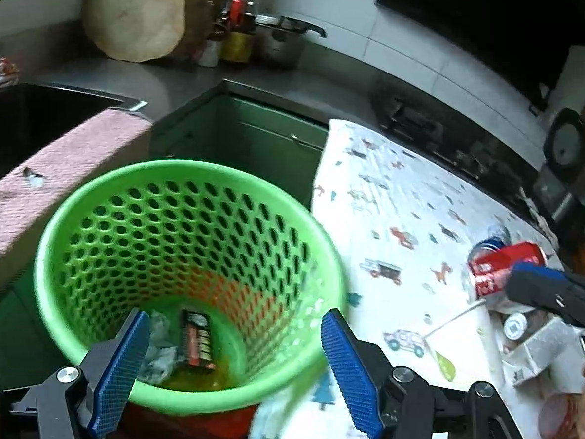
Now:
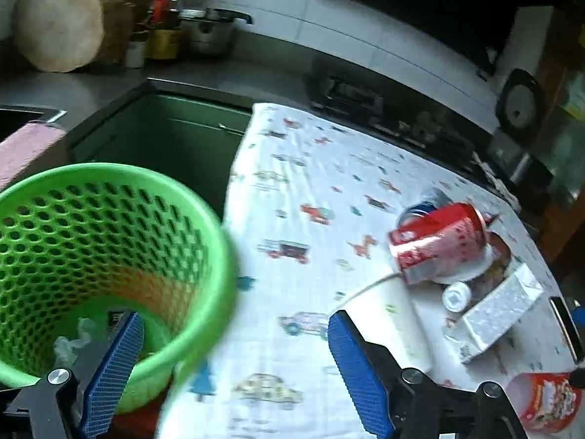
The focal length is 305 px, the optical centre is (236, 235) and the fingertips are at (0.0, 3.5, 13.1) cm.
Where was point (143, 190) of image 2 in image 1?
[247, 195]
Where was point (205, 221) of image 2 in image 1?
[317, 235]
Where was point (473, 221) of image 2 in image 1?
[539, 259]
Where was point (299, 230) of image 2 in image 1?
[391, 253]
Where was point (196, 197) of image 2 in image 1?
[304, 210]
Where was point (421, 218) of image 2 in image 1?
[494, 252]
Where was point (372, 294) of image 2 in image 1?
[467, 319]
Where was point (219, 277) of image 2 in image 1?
[337, 292]
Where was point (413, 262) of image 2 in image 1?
[488, 292]
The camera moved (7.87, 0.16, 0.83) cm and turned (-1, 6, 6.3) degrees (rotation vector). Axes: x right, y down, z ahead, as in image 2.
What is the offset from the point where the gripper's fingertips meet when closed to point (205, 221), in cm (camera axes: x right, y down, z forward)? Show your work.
In image 1: (317, 235)
Lens distortion: small
Without the rotation = (317, 235) rotated by (1, -6, -6.3) degrees = (283, 223)
Shift in x = 283 − 205 = 78 px
Pixels from centre = 283 − 236 = 47 px
Depth = (focal length × move right − pixels from centre × move ahead) ÷ shift = (305 × 7.87 − 47 × 0.83) ÷ 78 = (2400.35 − 39.01) ÷ 78 = 2361.34 ÷ 78 = 30.3 cm
Right of the camera = (x − centre x) × depth ÷ focal length = (205 − 236) × 30.3 ÷ 305 = -3.1 cm
Down from the camera = (y − centre y) × depth ÷ focal length = (221 − 235) × 30.3 ÷ 305 = -1.4 cm
Offset = (right, down, depth) − fingertips = (-3.1, -1.4, 30.3) − (0.0, 3.5, 13.1) = (-3.1, -4.9, 17.2) cm
If I closed now, would that point be between the fingertips? no
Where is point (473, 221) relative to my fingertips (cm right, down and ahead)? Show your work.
In image 1: (539, 259)
Lens distortion: too large to triangulate
Estimated depth ≈ 23.4 cm
Right of the camera ≈ 23.5 cm
Down from the camera ≈ -1.4 cm
Offset = (right, down, depth) − fingertips = (23.5, -1.4, 23.4) − (0.0, 3.5, 13.1) = (23.5, -4.9, 10.3) cm
If I closed now, would that point be between the fingertips? no
